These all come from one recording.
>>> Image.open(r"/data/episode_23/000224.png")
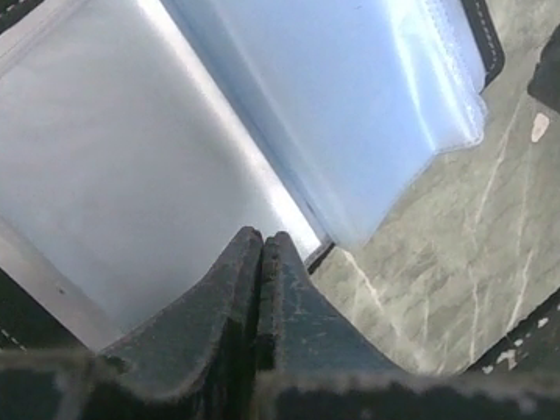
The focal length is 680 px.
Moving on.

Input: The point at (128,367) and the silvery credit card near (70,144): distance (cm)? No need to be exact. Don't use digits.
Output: eight centimetres
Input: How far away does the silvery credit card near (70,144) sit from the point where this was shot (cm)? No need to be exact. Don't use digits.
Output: fourteen centimetres
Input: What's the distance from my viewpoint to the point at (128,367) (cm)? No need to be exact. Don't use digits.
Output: eight centimetres
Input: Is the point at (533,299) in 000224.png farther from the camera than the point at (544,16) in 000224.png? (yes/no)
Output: yes
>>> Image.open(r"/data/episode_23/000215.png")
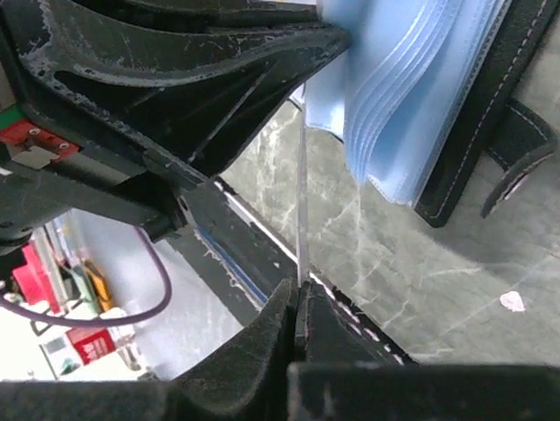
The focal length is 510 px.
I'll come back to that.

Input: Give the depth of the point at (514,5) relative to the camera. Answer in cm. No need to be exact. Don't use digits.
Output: fifteen centimetres
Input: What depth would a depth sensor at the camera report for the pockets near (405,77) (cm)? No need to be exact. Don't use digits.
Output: seventeen centimetres
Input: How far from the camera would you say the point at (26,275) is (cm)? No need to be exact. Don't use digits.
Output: one hundred forty-three centimetres
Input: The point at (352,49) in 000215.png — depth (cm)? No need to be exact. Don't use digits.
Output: nineteen centimetres
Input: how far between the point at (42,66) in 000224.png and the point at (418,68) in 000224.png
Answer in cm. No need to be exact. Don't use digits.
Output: nine centimetres
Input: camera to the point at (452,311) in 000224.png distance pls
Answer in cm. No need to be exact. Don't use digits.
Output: twenty-four centimetres
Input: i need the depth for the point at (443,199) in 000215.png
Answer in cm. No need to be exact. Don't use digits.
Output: nineteen centimetres
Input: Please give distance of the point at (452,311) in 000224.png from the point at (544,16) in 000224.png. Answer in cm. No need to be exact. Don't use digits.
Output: ten centimetres
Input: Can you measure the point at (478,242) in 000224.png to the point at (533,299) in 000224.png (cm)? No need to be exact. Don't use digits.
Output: five centimetres
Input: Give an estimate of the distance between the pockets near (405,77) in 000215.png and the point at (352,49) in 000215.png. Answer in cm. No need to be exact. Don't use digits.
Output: three centimetres
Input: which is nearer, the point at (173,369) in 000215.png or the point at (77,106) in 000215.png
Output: the point at (77,106) in 000215.png
